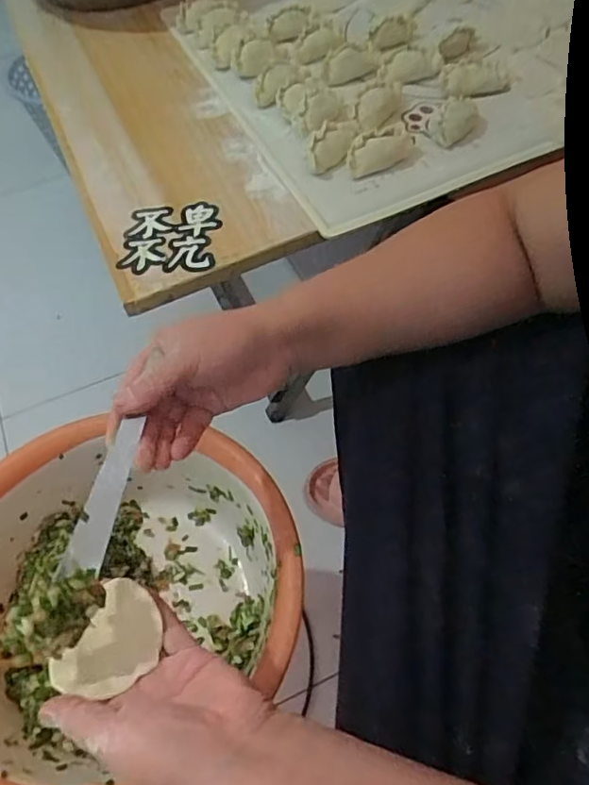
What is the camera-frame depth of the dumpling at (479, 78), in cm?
51.2
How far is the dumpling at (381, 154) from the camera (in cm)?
46.9
